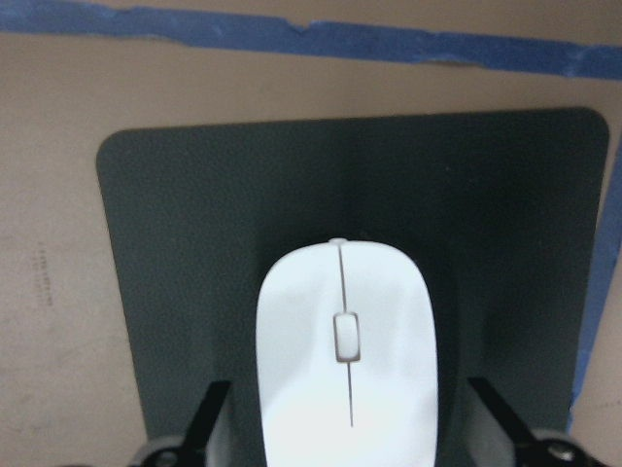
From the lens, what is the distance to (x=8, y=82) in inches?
5.21

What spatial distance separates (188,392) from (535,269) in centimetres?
13.2

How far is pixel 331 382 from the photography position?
0.463ft

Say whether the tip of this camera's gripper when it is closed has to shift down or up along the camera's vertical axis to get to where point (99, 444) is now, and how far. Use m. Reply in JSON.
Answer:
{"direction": "down", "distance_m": 0.021}

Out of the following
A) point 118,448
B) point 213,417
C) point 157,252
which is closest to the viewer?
point 213,417

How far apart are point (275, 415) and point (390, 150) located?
92 millimetres

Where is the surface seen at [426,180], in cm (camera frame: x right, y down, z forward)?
(3.6, -1.6, 14.6)

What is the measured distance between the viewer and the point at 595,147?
0.146 metres

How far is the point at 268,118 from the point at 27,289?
10.0cm

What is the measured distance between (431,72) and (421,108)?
1.1cm

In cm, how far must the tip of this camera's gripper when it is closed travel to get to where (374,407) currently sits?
1.8

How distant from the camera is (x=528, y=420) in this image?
176 millimetres

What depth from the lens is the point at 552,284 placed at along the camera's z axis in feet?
0.522

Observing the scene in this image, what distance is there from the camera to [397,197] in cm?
14.7

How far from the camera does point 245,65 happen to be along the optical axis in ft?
0.441

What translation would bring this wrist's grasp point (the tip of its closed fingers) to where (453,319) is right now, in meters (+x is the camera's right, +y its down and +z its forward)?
(0.038, -0.028, 0.001)

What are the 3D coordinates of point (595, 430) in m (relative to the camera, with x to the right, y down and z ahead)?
(0.112, 0.081, 0.180)

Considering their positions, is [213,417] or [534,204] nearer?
[213,417]

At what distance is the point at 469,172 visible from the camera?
0.146 metres

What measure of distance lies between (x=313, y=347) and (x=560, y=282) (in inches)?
3.60

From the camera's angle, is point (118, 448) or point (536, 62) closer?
point (536, 62)

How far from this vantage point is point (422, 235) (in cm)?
15.1

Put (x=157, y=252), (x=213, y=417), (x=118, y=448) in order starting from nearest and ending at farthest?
1. (x=213, y=417)
2. (x=157, y=252)
3. (x=118, y=448)

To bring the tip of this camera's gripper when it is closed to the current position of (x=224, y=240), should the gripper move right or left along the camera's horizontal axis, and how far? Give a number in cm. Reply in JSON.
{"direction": "left", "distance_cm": 4.2}

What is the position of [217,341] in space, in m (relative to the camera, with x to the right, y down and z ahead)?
(-0.035, 0.039, 0.159)
